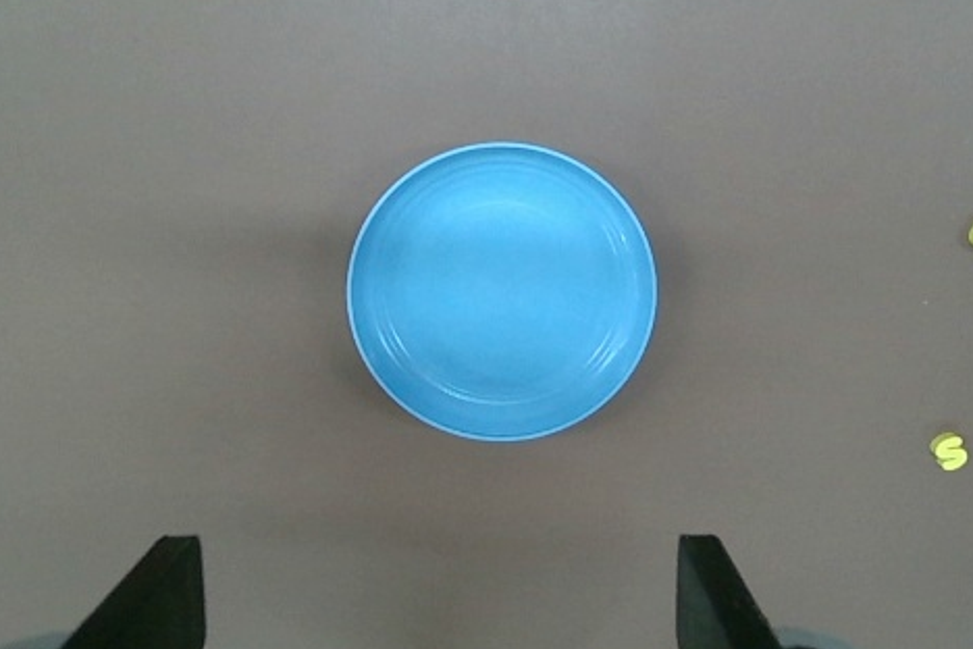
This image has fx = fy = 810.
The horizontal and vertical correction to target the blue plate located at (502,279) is 16 millimetres to the right and 9 millimetres up.
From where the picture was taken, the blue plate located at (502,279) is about 530 millimetres away.
